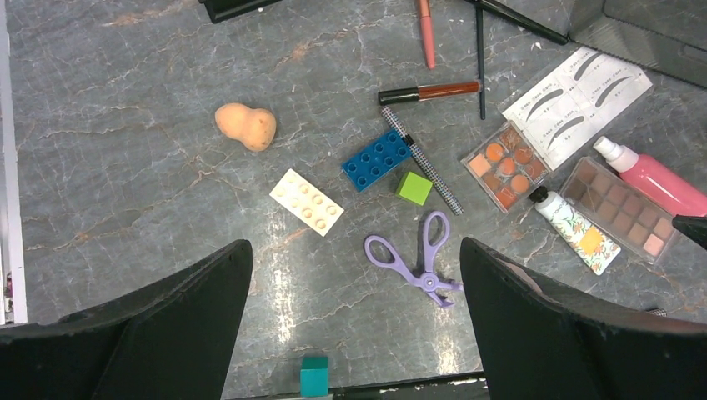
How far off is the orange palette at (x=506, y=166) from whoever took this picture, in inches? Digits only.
14.2
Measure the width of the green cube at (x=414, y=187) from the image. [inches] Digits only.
1.2
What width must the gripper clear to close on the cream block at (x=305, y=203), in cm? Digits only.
3.2
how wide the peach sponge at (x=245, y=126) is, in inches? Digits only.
1.2
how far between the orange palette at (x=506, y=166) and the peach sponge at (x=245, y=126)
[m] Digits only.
0.253
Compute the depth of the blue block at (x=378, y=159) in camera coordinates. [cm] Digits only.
34.7
